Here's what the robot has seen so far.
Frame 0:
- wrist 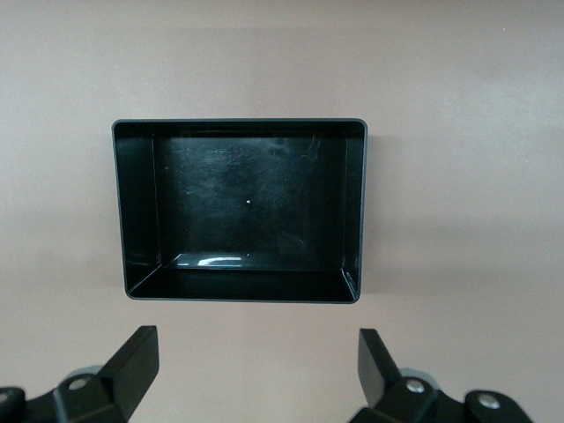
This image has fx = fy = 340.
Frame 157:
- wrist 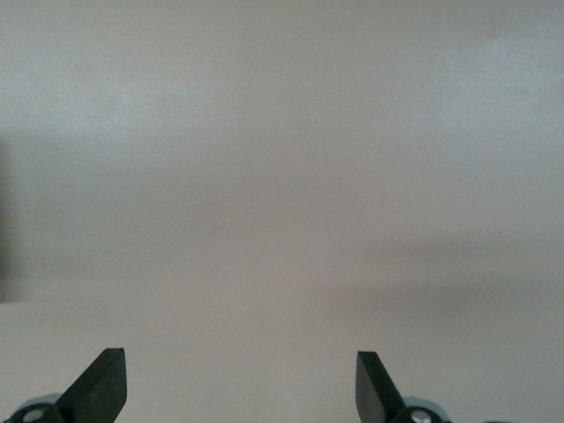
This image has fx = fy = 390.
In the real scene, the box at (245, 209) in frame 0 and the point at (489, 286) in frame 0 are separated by 41.2 centimetres, point to point.
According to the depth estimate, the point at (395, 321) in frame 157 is 61.3 centimetres from the camera.
